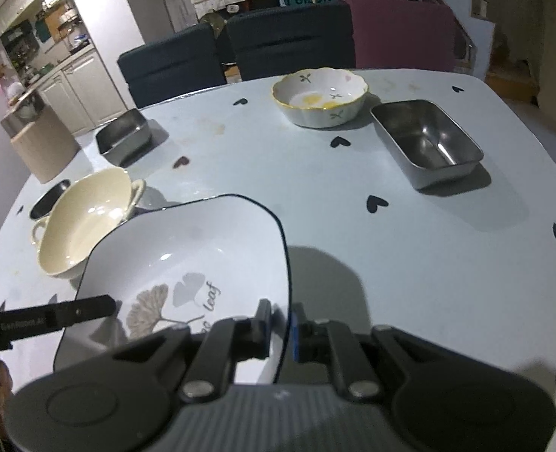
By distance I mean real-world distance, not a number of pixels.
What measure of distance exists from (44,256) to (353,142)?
45.9 centimetres

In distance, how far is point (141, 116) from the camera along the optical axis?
18.35 inches

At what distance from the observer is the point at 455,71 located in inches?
64.04

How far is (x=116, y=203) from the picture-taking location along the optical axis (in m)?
0.363

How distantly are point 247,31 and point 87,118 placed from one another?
2.299 meters

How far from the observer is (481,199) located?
0.271 metres

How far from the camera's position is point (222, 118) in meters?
0.458

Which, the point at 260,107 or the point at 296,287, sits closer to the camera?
the point at 296,287

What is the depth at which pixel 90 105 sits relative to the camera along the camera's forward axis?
2022 millimetres

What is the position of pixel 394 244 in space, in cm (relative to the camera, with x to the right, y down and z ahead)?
(11.5, 1.8, 26.1)

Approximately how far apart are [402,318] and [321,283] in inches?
3.20

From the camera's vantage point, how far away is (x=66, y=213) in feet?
1.143

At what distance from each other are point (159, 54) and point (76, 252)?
0.767m

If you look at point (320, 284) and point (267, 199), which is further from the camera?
point (267, 199)

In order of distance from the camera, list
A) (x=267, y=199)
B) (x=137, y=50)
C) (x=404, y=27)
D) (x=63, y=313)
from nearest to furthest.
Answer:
(x=63, y=313) → (x=267, y=199) → (x=137, y=50) → (x=404, y=27)

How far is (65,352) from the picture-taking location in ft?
0.493

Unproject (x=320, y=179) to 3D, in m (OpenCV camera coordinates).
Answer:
(0.050, -0.056, 0.329)

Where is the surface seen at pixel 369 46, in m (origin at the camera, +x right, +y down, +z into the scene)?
(0.557, -1.128, 1.424)

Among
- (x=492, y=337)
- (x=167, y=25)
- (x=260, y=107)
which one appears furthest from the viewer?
(x=167, y=25)

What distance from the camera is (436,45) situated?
1.339 meters

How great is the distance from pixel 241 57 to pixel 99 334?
88.1 centimetres

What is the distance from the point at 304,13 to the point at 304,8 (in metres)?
0.018

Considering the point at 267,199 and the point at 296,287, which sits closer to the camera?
the point at 296,287
